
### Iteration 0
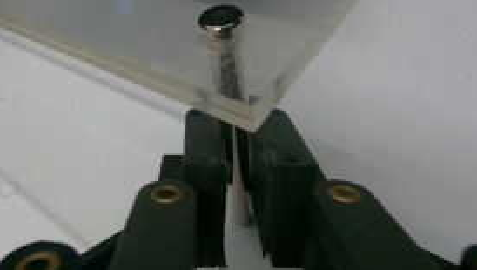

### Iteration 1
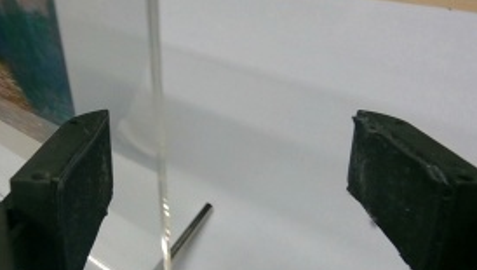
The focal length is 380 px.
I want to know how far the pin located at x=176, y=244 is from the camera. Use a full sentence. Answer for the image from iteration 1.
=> From the lens, the pin located at x=176, y=244 is about 9.3 inches away.
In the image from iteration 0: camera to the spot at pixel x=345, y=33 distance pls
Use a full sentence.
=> The spot at pixel x=345, y=33 sits 5.9 inches from the camera.
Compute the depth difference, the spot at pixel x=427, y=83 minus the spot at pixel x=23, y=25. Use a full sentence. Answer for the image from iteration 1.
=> The distance from the camera to the spot at pixel x=427, y=83 minus the distance to the spot at pixel x=23, y=25 comes out to 7.0 inches.
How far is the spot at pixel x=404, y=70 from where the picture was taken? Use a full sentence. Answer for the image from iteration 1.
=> Relative to the camera, the spot at pixel x=404, y=70 sits at a depth of 13.6 inches.
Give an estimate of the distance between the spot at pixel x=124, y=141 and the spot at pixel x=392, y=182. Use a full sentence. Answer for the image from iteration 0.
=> The spot at pixel x=124, y=141 and the spot at pixel x=392, y=182 sit about 3.6 inches from each other.
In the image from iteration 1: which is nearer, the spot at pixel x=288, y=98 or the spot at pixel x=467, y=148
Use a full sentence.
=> Of the spot at pixel x=288, y=98 and the spot at pixel x=467, y=148, nearest the camera position is the spot at pixel x=467, y=148.
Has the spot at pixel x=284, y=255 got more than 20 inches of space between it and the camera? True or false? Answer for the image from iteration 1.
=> false
